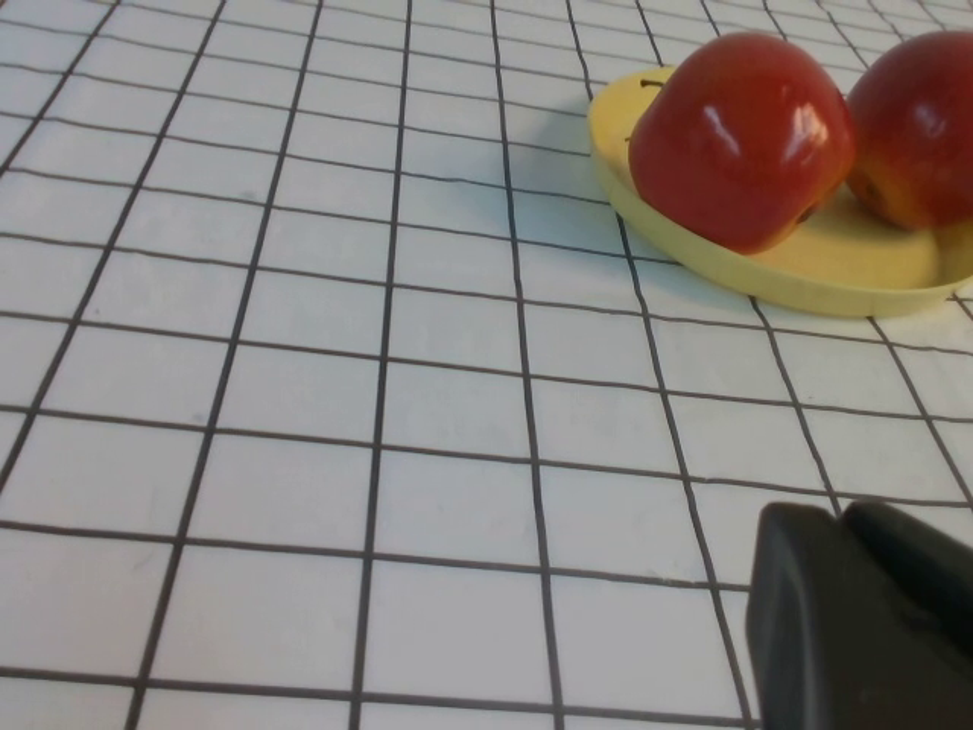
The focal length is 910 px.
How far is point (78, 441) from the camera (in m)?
0.254
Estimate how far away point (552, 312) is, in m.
0.334
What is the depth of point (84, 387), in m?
0.269
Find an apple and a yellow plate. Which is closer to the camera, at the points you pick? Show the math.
Apple: pixel (741, 145), depth ≈ 33.0 cm
Yellow plate: pixel (846, 265), depth ≈ 38.9 cm
Compare the depths: 33.0 < 38.9
Closer: apple
